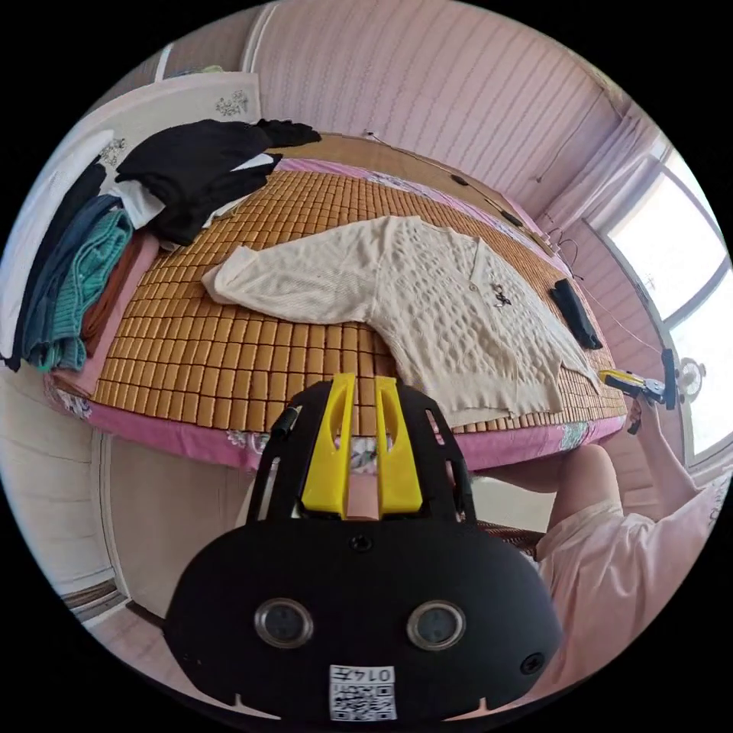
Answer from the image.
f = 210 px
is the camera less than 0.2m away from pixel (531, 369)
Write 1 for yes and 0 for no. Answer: 0
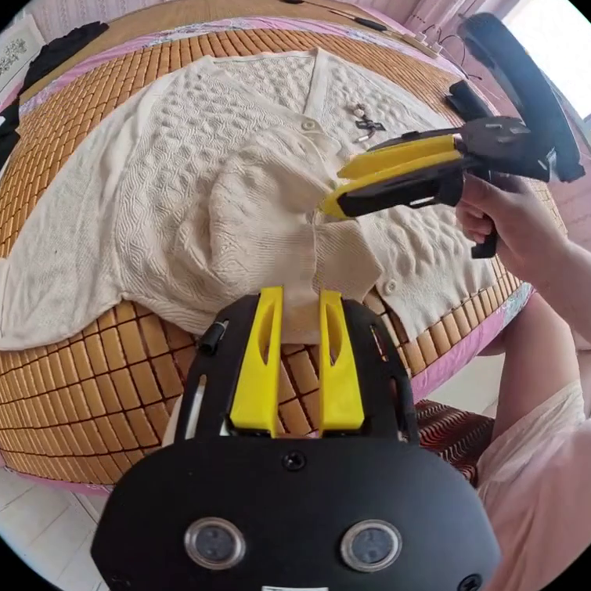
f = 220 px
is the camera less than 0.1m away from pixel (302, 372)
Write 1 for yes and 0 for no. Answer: 0
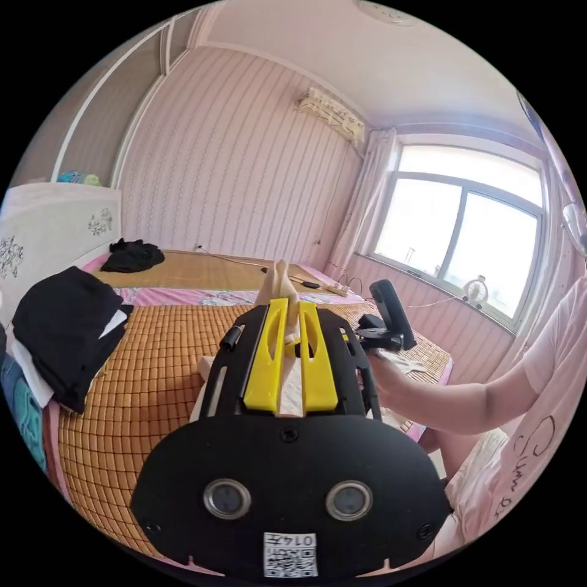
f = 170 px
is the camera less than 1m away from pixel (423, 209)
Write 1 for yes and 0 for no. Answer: 0
